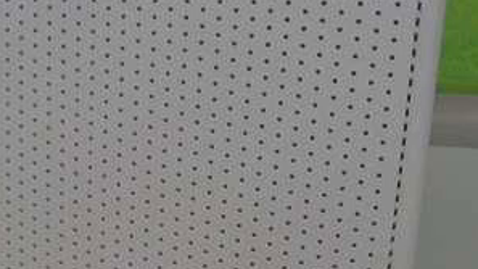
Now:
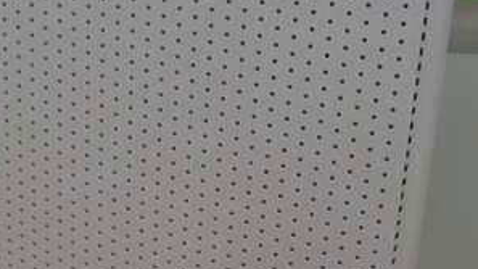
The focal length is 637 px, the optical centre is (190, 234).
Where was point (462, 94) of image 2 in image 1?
[444, 185]
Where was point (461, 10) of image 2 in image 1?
[440, 106]
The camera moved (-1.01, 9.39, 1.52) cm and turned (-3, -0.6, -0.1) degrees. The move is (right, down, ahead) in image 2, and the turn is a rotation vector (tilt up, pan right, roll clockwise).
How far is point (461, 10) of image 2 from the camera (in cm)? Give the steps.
In image 1: (440, 106)
Lens distortion: small
Without the rotation = (440, 106) rotated by (3, 0.6, 0.1) degrees = (451, 71)
Shift in y = 71 - 10 = 61 px
Pixels from centre = 71 - 234 = -163 px
Depth = (focal length × move down - pixels from centre × move ahead) / shift = (637 × 9.39 - (-163) × 1.52) / 61 = (5981.43 - (-247.76)) / 61 = 6229.19 / 61 = 102.1 cm
